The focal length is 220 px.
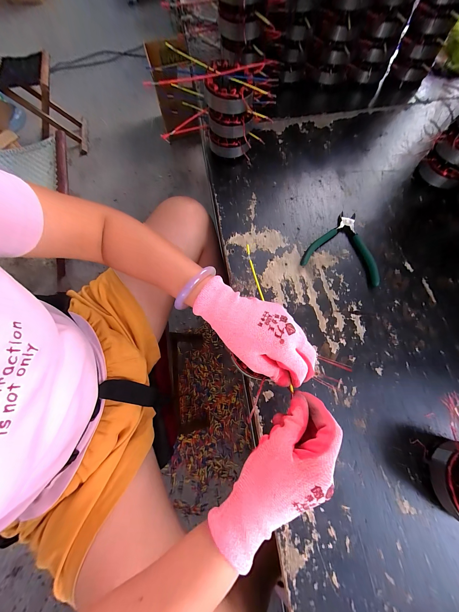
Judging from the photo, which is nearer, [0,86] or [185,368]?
[185,368]

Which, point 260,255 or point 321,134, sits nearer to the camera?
point 260,255

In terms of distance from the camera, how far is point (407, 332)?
1.128 ft

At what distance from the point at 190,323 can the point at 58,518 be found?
687mm

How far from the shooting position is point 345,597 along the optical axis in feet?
0.78

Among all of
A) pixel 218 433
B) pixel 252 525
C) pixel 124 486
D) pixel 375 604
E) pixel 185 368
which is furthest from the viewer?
pixel 185 368

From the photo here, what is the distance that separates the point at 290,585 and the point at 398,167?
70.7 centimetres

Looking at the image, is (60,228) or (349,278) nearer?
(60,228)

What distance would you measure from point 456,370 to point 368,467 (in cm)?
19.8

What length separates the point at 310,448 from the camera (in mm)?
200

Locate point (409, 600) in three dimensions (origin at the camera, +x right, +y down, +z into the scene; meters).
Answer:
(0.200, 0.327, 0.240)

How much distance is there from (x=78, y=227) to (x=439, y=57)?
33.46 inches

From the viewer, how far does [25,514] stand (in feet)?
0.90

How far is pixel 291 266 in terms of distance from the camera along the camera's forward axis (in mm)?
382

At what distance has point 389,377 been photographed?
32.0cm

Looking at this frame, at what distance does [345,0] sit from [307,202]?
17.27 inches

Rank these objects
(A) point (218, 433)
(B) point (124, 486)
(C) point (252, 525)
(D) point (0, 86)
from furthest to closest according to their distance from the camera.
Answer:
1. (D) point (0, 86)
2. (A) point (218, 433)
3. (B) point (124, 486)
4. (C) point (252, 525)

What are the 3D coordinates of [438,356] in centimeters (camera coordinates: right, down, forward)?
(31.9, 7.7, 33.0)

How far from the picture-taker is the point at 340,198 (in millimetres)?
428

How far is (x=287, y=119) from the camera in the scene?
0.50m

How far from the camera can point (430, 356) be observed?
0.33m

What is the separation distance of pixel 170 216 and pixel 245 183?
16.8 cm

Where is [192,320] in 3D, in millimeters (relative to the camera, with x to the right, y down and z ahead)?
(-160, 62, 947)
